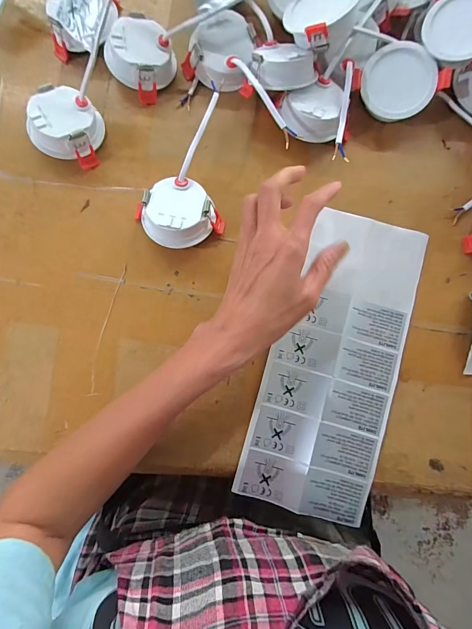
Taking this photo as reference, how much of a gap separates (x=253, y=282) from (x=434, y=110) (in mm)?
309

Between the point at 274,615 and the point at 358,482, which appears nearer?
the point at 274,615

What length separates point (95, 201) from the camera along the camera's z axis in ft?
1.174

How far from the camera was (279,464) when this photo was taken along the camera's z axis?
326 mm

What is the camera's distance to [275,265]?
25.3 centimetres

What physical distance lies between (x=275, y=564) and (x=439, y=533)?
117.0 cm

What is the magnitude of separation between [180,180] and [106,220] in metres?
0.090

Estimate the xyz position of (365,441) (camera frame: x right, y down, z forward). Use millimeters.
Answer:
(124, 121, 331)

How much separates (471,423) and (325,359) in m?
0.155

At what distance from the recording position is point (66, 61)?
0.375m

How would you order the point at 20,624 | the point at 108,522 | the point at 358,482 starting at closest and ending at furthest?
the point at 20,624
the point at 358,482
the point at 108,522

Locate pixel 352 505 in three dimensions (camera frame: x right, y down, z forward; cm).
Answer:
(10.9, 17.9, 32.4)

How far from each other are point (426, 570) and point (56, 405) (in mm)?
1315

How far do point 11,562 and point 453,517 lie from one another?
1.293 meters

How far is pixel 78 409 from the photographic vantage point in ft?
1.079

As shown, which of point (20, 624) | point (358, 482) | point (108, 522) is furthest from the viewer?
point (108, 522)

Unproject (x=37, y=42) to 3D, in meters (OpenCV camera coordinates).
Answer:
(-0.219, -0.300, 0.380)

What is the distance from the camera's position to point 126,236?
0.354 meters

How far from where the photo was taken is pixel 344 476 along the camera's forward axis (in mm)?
325

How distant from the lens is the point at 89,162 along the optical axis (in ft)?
1.167

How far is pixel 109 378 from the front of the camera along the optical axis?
0.335 meters

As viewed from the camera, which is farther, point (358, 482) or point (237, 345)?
point (358, 482)

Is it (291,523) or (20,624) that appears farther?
(291,523)
